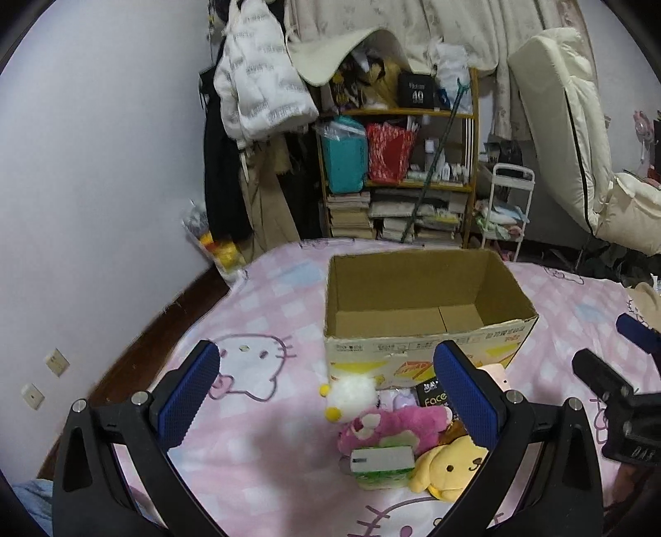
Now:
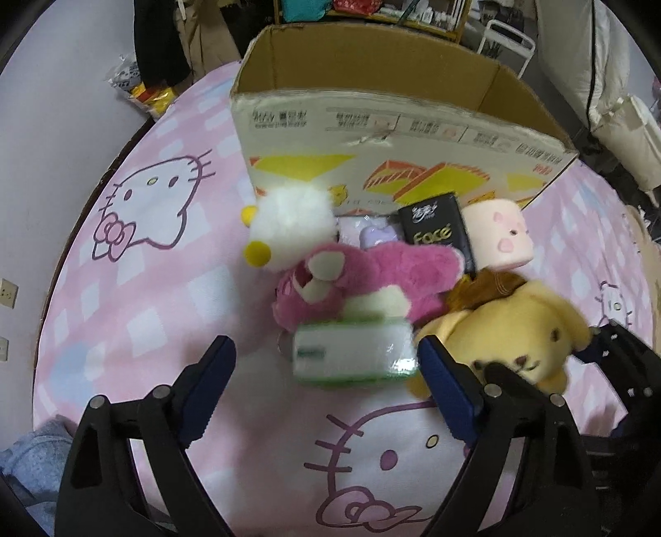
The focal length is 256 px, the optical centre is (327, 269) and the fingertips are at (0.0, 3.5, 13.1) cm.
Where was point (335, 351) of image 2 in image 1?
[372, 459]
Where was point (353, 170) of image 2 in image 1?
[387, 368]
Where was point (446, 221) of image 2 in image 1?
[443, 390]
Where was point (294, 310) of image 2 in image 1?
[351, 444]
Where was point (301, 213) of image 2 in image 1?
[358, 392]
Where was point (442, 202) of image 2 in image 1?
[441, 379]
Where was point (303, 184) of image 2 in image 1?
[359, 375]
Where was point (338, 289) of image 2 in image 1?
[376, 433]
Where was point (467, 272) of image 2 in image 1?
[453, 419]
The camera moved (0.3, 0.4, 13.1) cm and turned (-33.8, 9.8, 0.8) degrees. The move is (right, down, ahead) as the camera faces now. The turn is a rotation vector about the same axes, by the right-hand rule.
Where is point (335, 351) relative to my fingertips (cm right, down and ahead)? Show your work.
In image 1: (372, 459)
Lens distortion: too large to triangulate
Depth: about 10.4 cm
Right of the camera: about 0.4 cm
Down from the camera: about 3.5 cm
Offset = (right, down, depth) - fingertips = (0.4, 3.5, 10.4) - (0.0, 3.5, 13.1) = (0.4, 0.0, -2.7) cm
Would closing now pinch that exact spot? maybe
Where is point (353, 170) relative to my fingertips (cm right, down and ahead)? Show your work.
In image 1: (387, 368)
Lens distortion: too large to triangulate
Depth: about 15.0 cm
Right of the camera: about 1.7 cm
Down from the camera: about -6.1 cm
Offset = (right, down, depth) - fingertips = (1.7, -6.1, 15.0) - (0.0, 3.5, 13.1) = (1.7, -9.6, 1.9) cm
Would closing now pinch that exact spot? no
